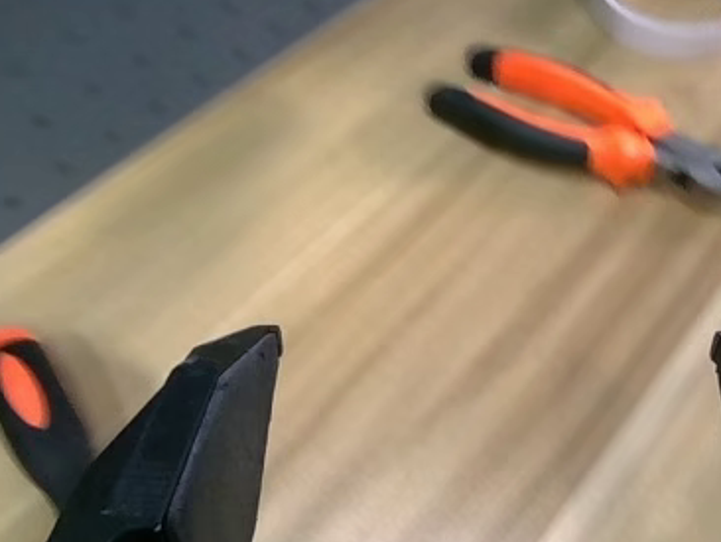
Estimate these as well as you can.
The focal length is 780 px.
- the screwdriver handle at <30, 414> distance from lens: 249 mm
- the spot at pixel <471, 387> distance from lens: 266 mm
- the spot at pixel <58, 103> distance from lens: 304 mm
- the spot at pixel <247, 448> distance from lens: 113 mm
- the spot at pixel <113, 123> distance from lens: 327 mm
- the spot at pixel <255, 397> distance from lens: 118 mm
